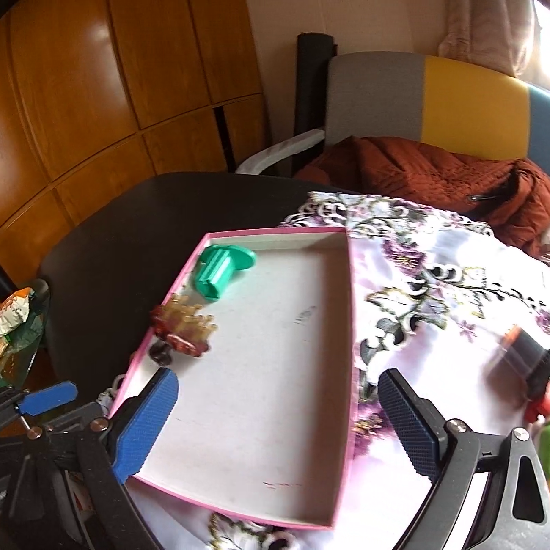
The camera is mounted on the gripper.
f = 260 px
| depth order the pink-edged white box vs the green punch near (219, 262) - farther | green punch |
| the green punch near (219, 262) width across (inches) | 2.7 |
